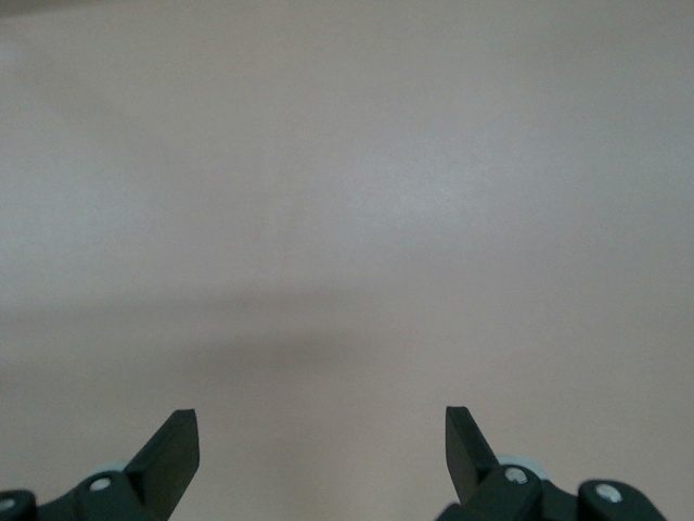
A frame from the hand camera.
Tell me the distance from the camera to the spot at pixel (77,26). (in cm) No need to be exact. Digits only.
62
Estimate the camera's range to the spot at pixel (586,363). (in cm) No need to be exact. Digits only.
63
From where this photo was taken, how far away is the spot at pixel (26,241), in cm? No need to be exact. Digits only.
65
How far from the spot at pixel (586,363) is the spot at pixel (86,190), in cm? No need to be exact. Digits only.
81
